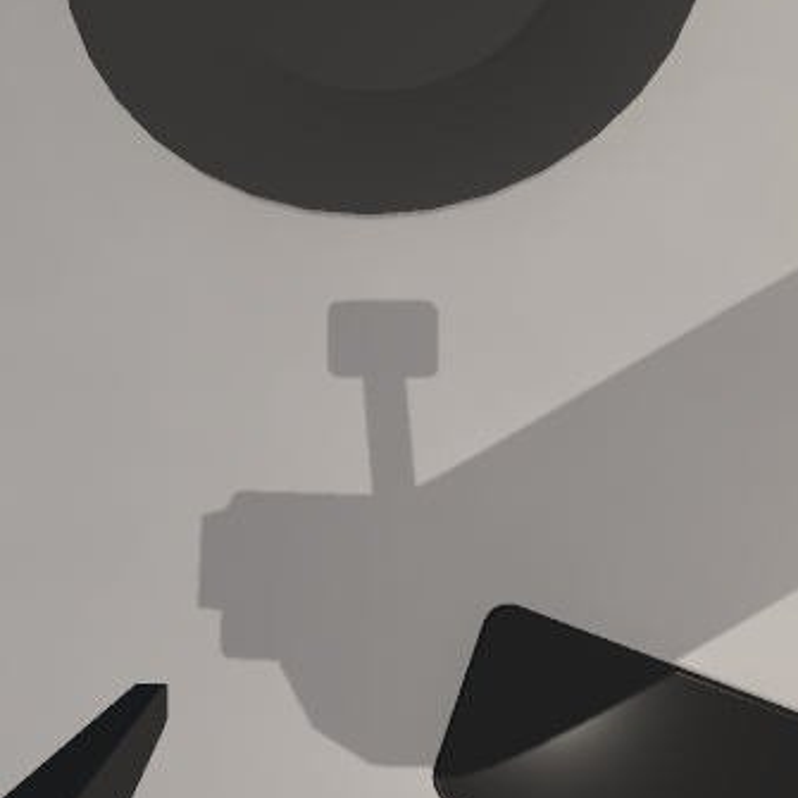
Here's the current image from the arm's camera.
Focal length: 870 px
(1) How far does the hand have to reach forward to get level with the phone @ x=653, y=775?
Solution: Looks like 142 millimetres.
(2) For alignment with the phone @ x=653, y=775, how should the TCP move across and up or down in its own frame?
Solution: The offset is 65 millimetres right and 108 millimetres down.
